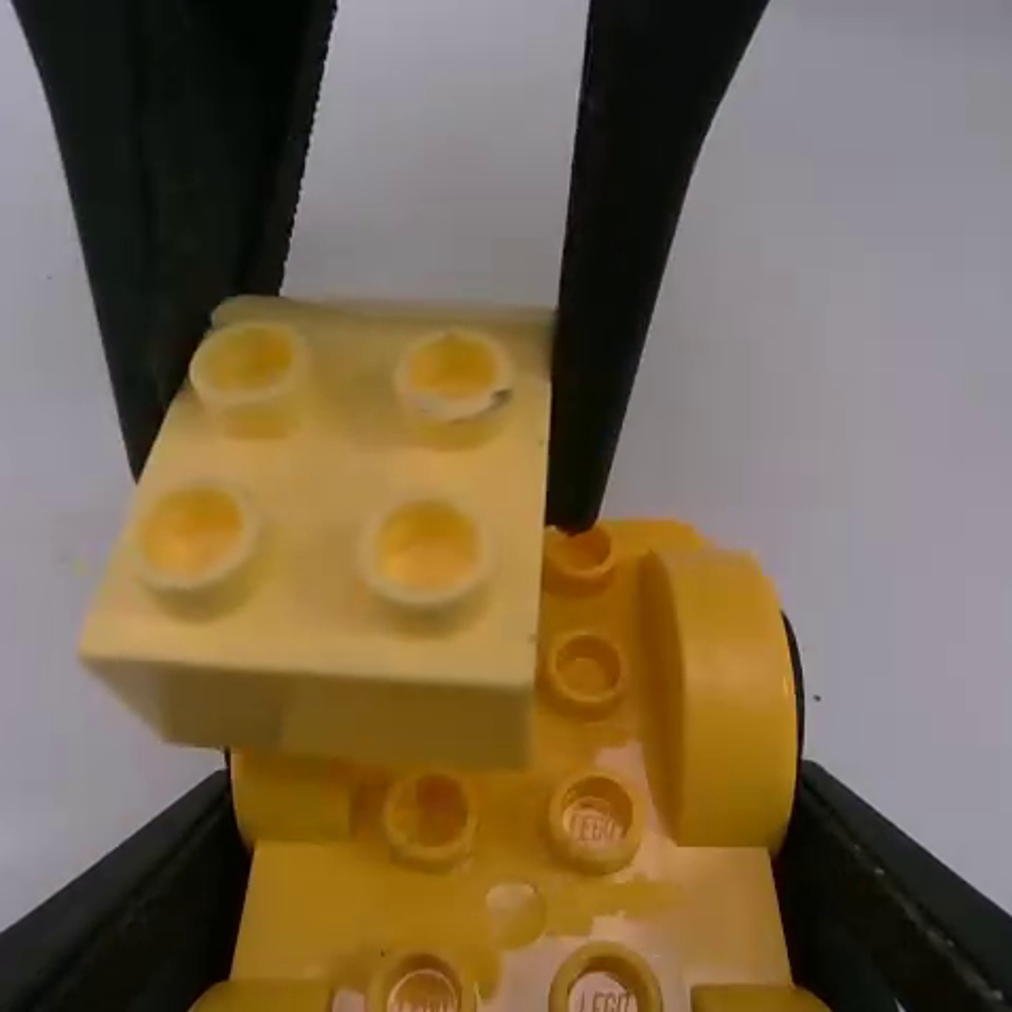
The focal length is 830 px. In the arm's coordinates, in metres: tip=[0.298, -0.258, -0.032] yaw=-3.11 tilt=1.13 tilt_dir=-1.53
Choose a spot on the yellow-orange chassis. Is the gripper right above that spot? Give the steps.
Yellow-orange chassis: at (513, 913)
Spot straight below the gripper: (513, 816)
Offset right in the image ≈ 0.001 m
Offset up in the image ≈ -0.014 m
Image right, in the arm's axes = (cos(yaw), sin(yaw)) = (cos(-3.11), sin(-3.11)) = (-1.000, -0.032)
Image up, in the arm's axes = (-sin(yaw), cos(yaw)) = (0.032, -1.000)
Move = offset right × image right + offset up × image up = 0.001 × (-1.000, -0.032) + (-0.014) × (0.032, -1.000) = (-0.001, 0.014) m
Goal = tip + move = (0.298, -0.258) + (-0.001, 0.014) = (0.297, -0.244) m
Length of the move = √((-0.001)² + 0.014²) = 0.014 m
Lined up (within 0.02 m)? 0.014 < 0.02, so yes
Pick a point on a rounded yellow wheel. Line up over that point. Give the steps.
Rounded yellow wheel: at (729, 701)
Spot straight below the gripper: (513, 816)
Offset right in the image ≈ 0.021 m
Offset up in the image ≈ 0.003 m
Image right, in the arm's axes = (cos(yaw), sin(yaw)) = (cos(-3.11), sin(-3.11)) = (-1.000, -0.032)
Image up, in the arm's axes = (-sin(yaw), cos(yaw)) = (0.032, -1.000)
Move = offset right × image right + offset up × image up = 0.021 × (-1.000, -0.032) + 0.003 × (0.032, -1.000) = (-0.021, -0.004) m
Goal = tip + move = (0.298, -0.258) + (-0.021, -0.004) = (0.277, -0.262) m
Length of the move = √((-0.021)² + (-0.004)²) = 0.021 m
Lined up already (within 0.02 m)? 0.021 ≥ 0.02, so no
